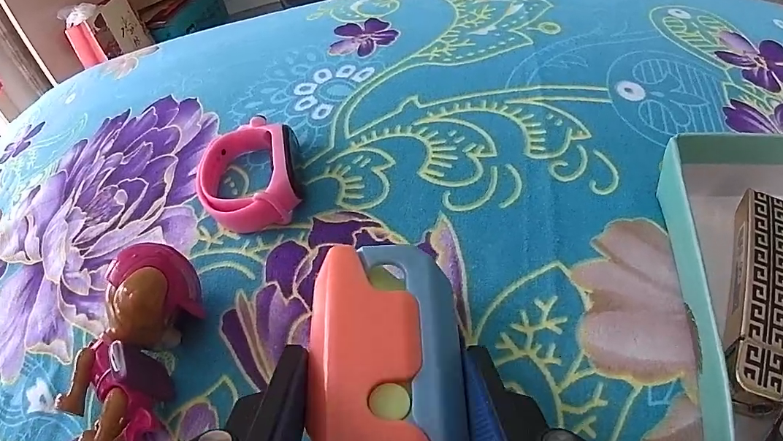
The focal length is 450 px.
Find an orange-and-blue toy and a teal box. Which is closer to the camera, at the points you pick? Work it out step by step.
Orange-and-blue toy: pixel (384, 404), depth ≈ 10.1 cm
Teal box: pixel (684, 150), depth ≈ 13.0 cm
Depths: 10.1 < 13.0
Closer: orange-and-blue toy
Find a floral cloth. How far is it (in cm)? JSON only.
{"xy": [494, 127], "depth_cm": 18.8}
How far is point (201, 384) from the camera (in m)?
0.148
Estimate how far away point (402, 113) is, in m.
0.206
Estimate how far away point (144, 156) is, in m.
0.246
